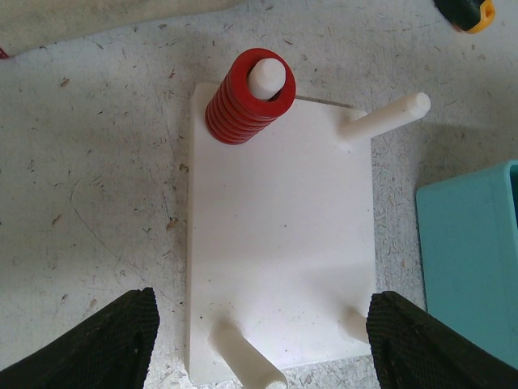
how much do i slide the jaws over and up or down so they're lined up on the large red spring
No need to be exact.
1 inch to the left, 2 inches up.
Horizontal alignment with the teal bin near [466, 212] requires moving which way, left or right?
Right.
